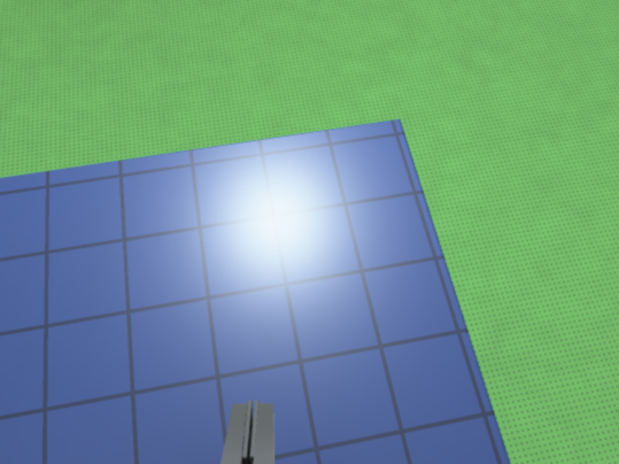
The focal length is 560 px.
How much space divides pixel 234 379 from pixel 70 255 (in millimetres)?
129

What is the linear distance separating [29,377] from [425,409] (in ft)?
0.725

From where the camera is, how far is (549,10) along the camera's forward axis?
160.2cm

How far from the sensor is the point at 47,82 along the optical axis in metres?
1.451

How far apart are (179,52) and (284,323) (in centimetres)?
134.0

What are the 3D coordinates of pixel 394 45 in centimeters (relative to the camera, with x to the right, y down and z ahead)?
(23.5, -51.7, 153.3)

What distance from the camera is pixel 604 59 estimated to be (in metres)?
1.530

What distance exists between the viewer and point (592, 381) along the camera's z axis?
1160 mm

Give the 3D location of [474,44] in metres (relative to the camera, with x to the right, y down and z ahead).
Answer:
(0.460, -0.523, 1.542)

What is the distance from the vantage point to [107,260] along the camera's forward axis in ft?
1.118

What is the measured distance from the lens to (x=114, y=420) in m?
0.302

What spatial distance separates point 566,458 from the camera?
3.597 ft

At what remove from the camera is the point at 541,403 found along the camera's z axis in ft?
3.736

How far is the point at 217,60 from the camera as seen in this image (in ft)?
4.906

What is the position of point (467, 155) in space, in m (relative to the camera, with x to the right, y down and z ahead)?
(0.395, -0.191, 1.386)

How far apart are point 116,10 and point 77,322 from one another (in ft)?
4.825

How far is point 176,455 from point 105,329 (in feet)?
0.272
